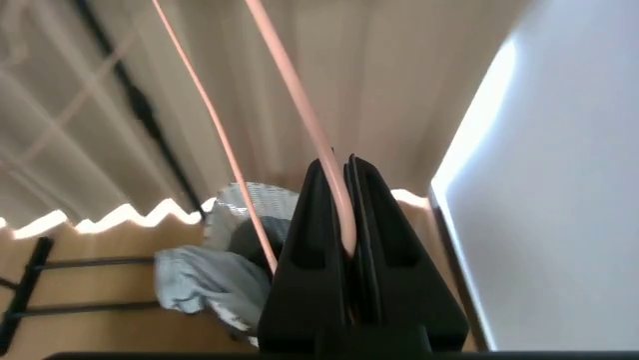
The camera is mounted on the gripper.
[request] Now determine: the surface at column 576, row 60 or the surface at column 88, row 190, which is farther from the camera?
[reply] The surface at column 88, row 190.
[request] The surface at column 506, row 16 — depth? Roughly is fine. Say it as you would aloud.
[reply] Sixty-nine centimetres.
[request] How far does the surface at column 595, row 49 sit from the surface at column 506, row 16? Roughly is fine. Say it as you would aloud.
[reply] Twenty-one centimetres.
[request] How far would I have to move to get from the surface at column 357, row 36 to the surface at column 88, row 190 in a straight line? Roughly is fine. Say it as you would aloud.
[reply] Ninety-six centimetres.
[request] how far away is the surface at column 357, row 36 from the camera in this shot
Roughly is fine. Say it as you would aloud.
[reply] Seventy-four centimetres.
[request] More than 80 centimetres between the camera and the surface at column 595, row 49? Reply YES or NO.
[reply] NO.
